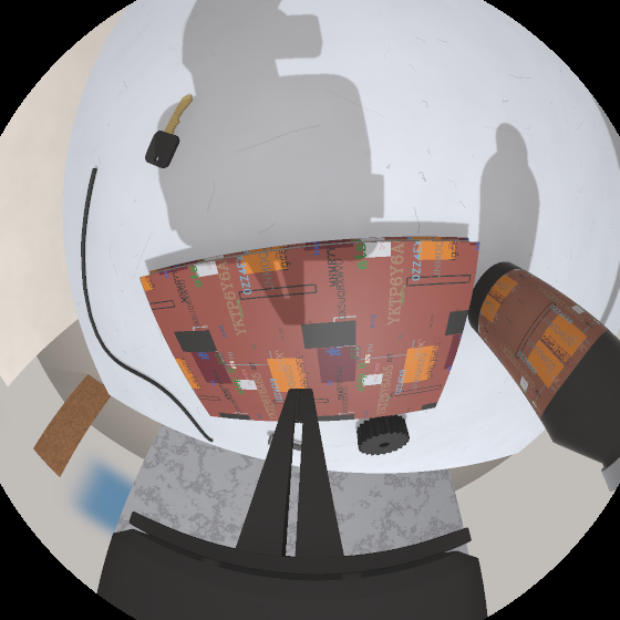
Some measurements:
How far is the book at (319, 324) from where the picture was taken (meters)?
Approximately 0.128 meters.

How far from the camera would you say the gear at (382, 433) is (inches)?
Approximately 6.8 inches.

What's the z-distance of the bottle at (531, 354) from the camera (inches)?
Approximately 2.7 inches.

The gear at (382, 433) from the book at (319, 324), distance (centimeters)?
Approximately 12.8 centimeters.

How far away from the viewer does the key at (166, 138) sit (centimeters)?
Approximately 8.3 centimeters.

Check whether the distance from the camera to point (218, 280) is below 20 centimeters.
Yes.

